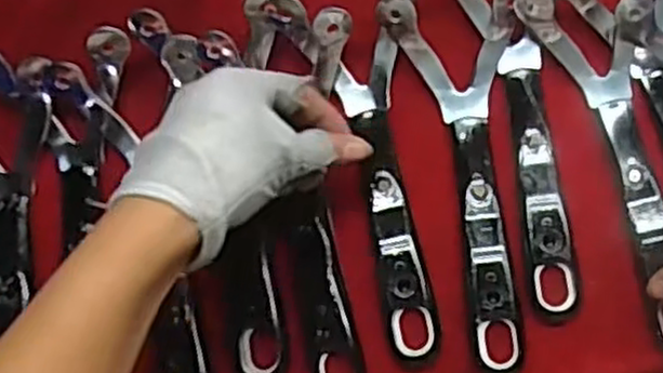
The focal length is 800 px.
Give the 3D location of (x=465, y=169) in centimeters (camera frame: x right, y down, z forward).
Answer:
(8.0, -1.0, 46.9)

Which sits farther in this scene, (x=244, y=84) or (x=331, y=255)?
(x=331, y=255)

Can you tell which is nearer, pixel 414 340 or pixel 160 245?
pixel 160 245

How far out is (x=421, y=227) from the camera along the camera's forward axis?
463mm

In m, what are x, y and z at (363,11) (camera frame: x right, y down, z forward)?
(0.021, -0.110, 0.501)

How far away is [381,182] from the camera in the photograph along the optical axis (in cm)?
47.2

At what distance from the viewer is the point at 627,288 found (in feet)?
1.44

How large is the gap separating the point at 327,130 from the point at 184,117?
84 mm

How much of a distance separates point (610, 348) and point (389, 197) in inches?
6.07

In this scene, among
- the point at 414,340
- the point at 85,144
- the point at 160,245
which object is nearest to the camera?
the point at 160,245

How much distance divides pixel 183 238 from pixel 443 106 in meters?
0.19

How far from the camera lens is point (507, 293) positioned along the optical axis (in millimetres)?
444

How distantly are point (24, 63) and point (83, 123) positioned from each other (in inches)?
1.93

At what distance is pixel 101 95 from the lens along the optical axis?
0.51 meters

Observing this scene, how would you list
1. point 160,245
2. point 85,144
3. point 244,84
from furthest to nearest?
point 85,144, point 244,84, point 160,245

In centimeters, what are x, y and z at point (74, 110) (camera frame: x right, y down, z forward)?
(-15.1, -4.7, 51.5)

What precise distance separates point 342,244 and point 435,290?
59mm

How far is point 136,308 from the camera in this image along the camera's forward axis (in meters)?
0.35

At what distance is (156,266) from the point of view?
35.3 centimetres

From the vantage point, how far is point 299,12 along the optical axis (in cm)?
47.7

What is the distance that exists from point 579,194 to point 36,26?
13.75 inches

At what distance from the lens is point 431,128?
1.570ft

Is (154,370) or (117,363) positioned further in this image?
(154,370)
